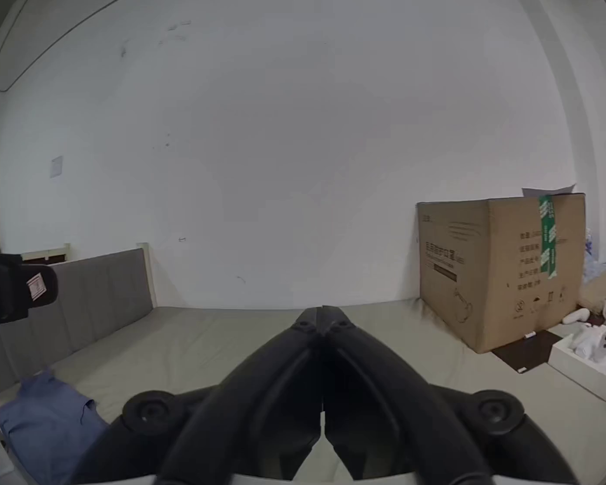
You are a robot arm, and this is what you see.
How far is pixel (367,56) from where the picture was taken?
Roughly 1080 mm.
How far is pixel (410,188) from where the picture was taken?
Roughly 1161 mm.
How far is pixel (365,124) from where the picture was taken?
Roughly 1138 mm.
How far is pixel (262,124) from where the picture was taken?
Roughly 1177 mm.
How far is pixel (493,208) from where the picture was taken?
Roughly 557 mm.
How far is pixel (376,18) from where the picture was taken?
Roughly 1031 mm.
